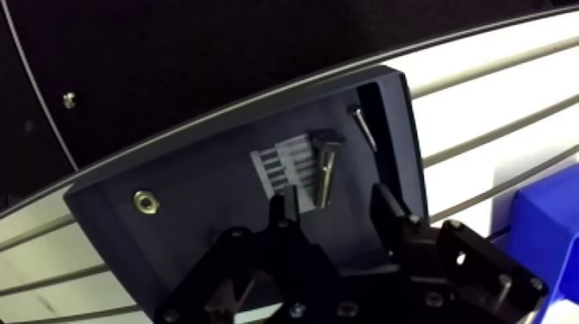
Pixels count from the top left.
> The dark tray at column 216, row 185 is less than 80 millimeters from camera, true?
No.
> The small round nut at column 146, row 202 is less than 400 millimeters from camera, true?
Yes.
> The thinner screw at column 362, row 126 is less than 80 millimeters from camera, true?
No.
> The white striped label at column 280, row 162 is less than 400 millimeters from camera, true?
Yes.
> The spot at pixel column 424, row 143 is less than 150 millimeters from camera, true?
No.
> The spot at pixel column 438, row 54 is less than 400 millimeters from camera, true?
Yes.
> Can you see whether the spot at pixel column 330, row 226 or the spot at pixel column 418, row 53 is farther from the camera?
The spot at pixel column 330, row 226.
